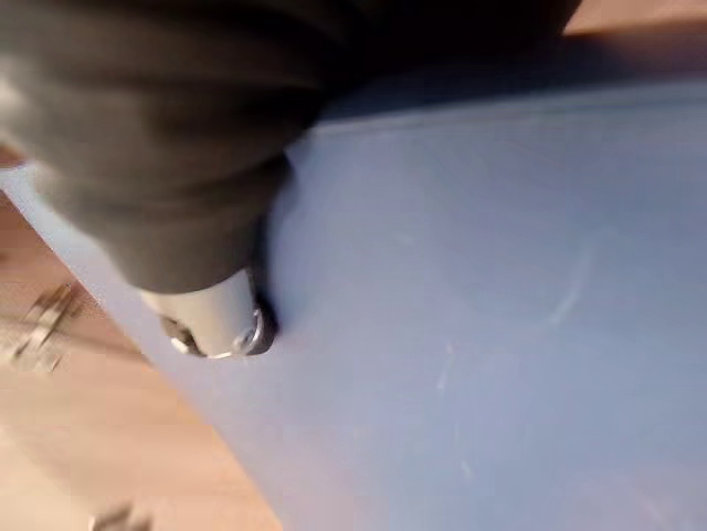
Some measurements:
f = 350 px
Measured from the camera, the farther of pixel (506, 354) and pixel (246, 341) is pixel (246, 341).
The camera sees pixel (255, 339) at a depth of 4.0 inches.
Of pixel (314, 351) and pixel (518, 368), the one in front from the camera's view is pixel (518, 368).
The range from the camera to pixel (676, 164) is 1.6 inches.
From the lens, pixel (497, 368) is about 2.9 inches away.
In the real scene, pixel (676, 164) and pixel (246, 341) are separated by 3.7 inches, point to point.
